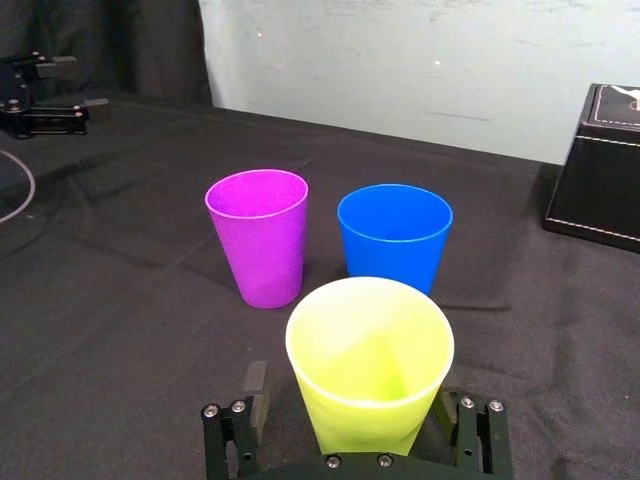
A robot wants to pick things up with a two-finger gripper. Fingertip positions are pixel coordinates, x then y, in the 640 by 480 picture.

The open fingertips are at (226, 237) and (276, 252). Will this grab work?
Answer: No

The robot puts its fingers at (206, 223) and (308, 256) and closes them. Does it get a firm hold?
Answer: Yes

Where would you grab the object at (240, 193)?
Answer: [[198, 240], [325, 222]]

